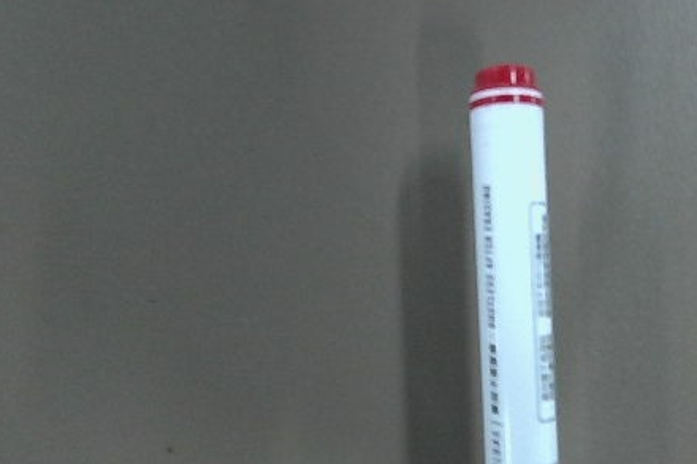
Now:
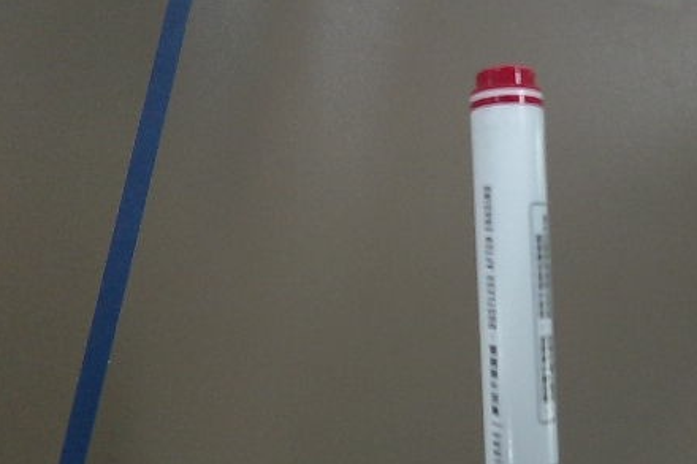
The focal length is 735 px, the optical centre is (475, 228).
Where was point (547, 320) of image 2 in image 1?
moved
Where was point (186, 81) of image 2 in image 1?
out of view
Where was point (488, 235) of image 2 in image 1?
moved
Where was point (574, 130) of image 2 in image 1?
out of view
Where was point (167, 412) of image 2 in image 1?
out of view
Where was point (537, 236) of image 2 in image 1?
moved
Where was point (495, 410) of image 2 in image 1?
moved
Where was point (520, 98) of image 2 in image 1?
moved
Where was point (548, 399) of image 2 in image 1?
moved
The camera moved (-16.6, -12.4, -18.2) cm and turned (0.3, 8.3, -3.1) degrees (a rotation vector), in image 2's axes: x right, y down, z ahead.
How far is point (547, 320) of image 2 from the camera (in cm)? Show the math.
Same point in image 1: it moved, so can't triangulate
Depth ≈ 13.8 cm
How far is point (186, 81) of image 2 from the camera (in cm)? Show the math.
Same point in image 1: out of view, so can't triangulate
Depth ≈ 32.5 cm
